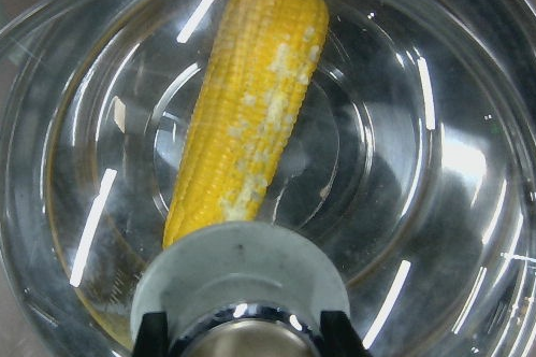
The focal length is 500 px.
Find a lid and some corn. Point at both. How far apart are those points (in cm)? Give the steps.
Lid: at (410, 174), depth ≈ 28.0 cm
Corn: at (270, 40), depth ≈ 22.8 cm
Difference across the image ≈ 10.6 cm
Depth difference = 28.0 - 22.8 = 5.2 cm
Total distance = sqrt(difference across the image^2 + depth difference^2) = sqrt(10.6^2 + 5.2^2) = 11.8 cm
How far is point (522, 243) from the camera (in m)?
0.197
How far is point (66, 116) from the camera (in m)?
0.216
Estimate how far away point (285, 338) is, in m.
0.130
